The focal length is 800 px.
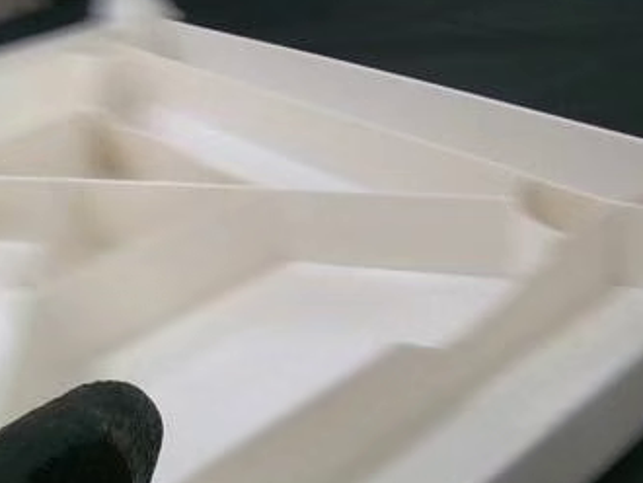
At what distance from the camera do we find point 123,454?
0.09 m

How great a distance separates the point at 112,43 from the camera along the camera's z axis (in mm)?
553

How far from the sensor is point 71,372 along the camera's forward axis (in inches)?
10.36

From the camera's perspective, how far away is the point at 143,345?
279 mm

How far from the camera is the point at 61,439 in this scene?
0.255ft

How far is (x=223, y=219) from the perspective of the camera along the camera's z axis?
11.72 inches

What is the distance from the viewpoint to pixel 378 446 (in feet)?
0.68

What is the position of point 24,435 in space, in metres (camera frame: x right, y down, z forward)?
(-0.029, 0.019, 0.077)

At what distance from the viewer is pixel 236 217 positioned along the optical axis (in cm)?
29.9

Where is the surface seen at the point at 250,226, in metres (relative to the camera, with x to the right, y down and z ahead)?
(-0.026, -0.005, 0.300)

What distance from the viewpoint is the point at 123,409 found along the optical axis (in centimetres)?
9.2
